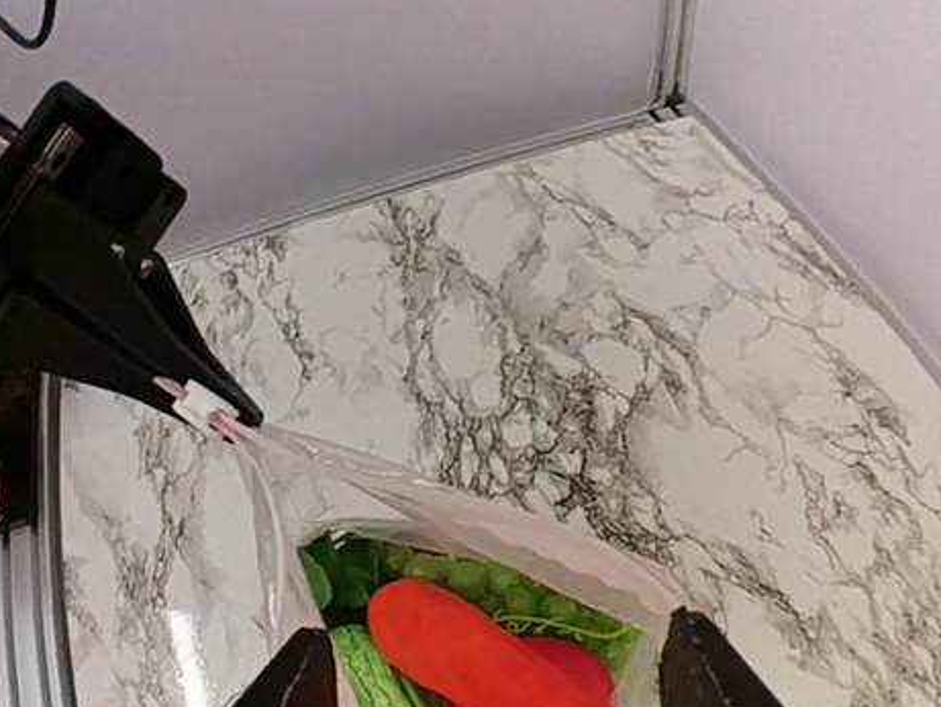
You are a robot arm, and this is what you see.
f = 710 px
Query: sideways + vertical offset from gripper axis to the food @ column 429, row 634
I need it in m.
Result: left: 0.022 m / down: 0.149 m
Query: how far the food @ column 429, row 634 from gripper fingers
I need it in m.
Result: 0.192 m
